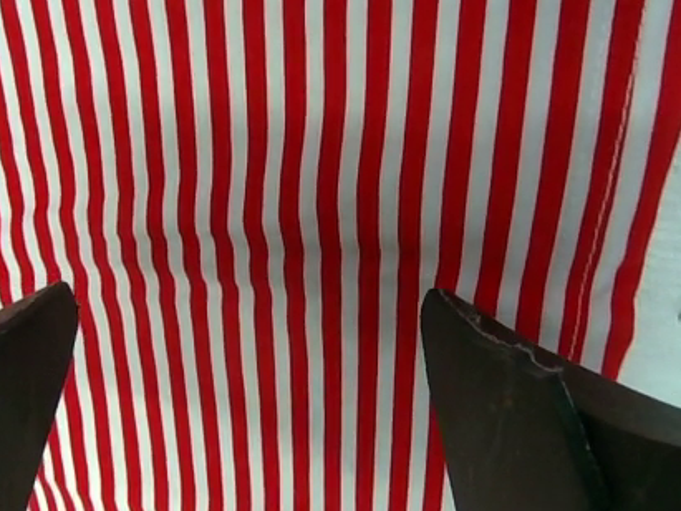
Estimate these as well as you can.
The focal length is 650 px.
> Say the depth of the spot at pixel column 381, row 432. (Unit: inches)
approximately 7.1 inches
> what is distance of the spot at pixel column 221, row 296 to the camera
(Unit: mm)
approximately 175 millimetres
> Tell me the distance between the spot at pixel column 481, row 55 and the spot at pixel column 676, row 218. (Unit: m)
approximately 0.053 metres
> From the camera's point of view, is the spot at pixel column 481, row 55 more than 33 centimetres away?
no
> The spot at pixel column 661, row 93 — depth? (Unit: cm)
approximately 13.2 centimetres
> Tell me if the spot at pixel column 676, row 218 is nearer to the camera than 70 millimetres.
no
